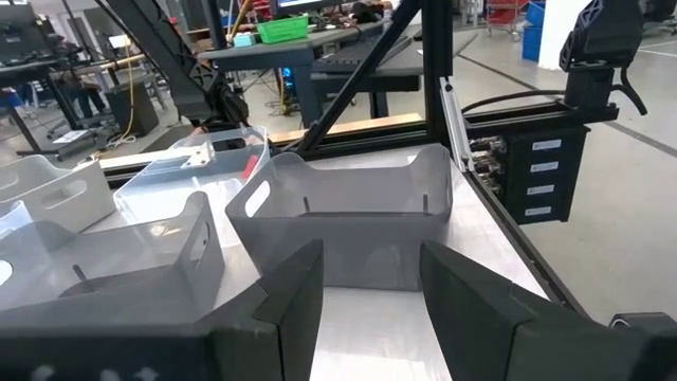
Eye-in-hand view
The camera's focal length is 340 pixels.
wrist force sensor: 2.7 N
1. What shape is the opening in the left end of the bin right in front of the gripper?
It's an elongated slot with rounded ends.
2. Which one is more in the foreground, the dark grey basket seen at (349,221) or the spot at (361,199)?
dark grey basket seen at (349,221)
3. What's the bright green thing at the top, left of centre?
A green plastic bin
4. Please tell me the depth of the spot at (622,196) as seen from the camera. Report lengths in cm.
162
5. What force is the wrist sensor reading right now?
The wrist force sensor reads 2.7 N.
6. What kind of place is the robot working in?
A workshop or robotics lab
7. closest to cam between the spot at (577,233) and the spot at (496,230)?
spot at (496,230)
